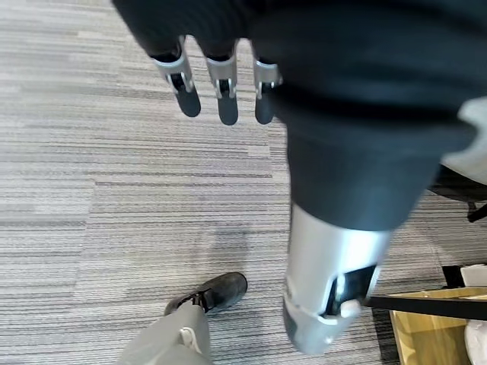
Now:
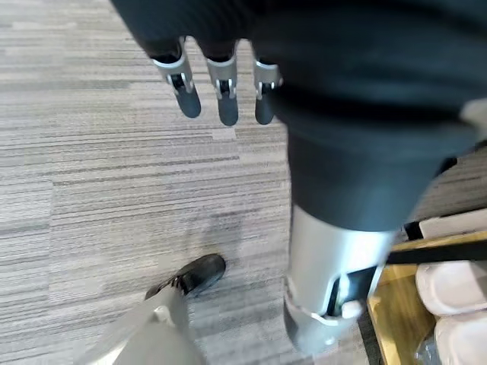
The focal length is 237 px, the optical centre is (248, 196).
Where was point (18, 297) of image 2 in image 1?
[45, 290]
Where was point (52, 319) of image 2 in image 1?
[73, 317]
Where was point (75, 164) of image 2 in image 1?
[118, 167]
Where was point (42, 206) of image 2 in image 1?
[83, 203]
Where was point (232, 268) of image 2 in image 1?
[254, 290]
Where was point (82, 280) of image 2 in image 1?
[107, 281]
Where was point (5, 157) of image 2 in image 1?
[55, 154]
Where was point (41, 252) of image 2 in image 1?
[74, 248]
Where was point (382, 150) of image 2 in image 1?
on the gripper
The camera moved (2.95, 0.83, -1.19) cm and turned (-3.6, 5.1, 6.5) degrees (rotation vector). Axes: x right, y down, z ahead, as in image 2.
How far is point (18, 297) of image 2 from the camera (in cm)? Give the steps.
Same point in image 1: (45, 290)
Lens distortion: small
With the camera's turn undone = (45, 290) rotated by (3.6, -5.1, -6.5) degrees = (24, 305)
Shift in y = 305 - 297 = 8 px, too small to triangulate
Depth by eye: about 51.1 cm
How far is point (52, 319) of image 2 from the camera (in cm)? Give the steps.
Same point in image 1: (73, 317)
Lens distortion: small
With the camera's turn undone = (73, 317) rotated by (3.6, -5.1, -6.5) degrees = (60, 327)
Shift in x = 60 - 52 = 8 px, too small to triangulate
Depth by eye: about 51.2 cm
